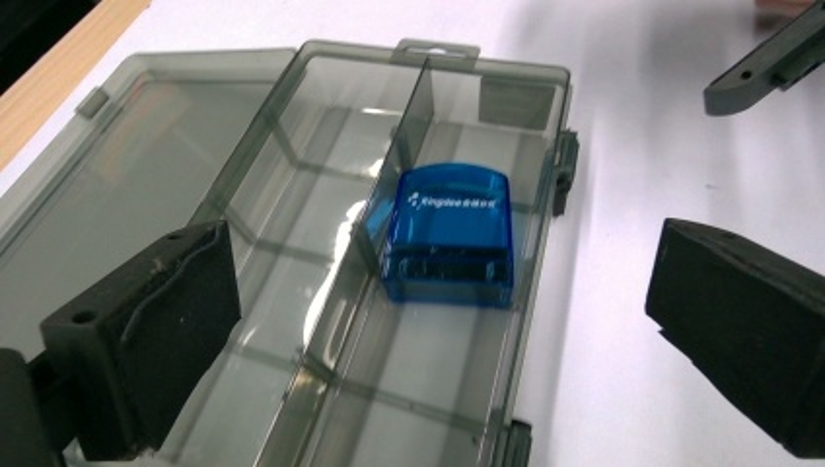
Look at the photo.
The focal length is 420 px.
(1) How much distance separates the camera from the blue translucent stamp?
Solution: ~0.165 m
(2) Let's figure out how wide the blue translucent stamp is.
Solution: ~0.048 m
